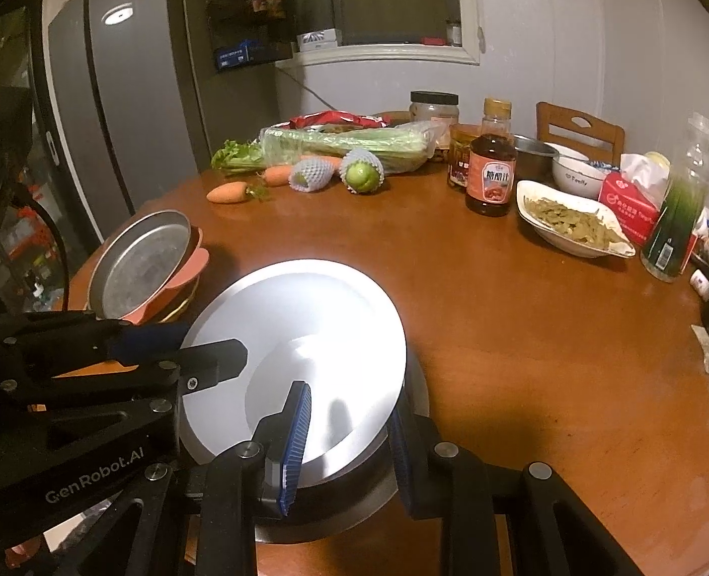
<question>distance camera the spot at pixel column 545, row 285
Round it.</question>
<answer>I'd say 26 cm.</answer>
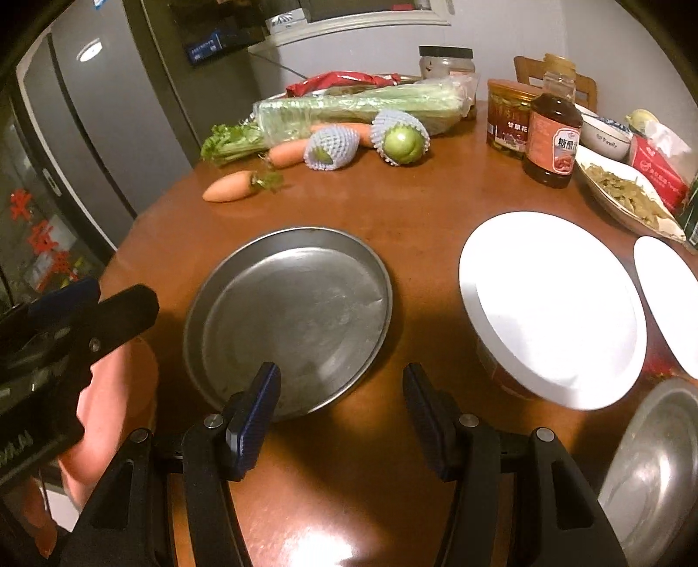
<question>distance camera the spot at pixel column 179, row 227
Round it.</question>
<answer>I'd say 30 cm.</answer>
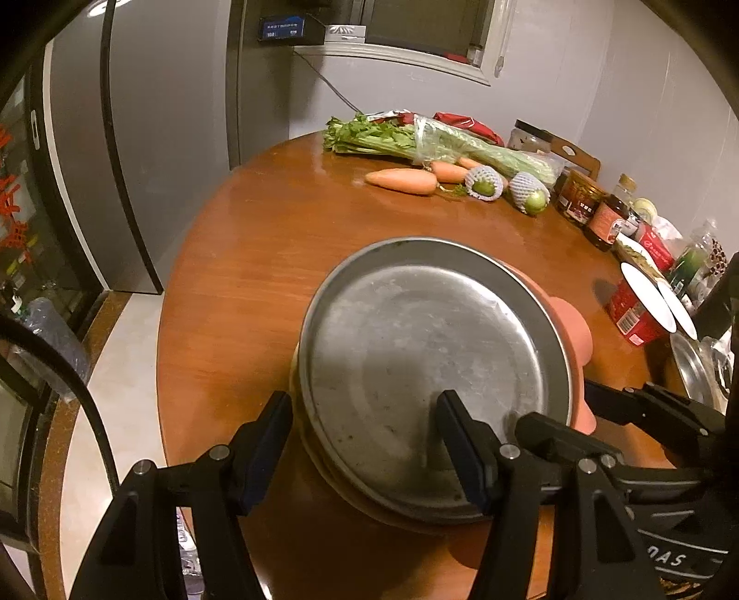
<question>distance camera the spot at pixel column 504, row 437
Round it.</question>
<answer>I'd say 12 cm.</answer>
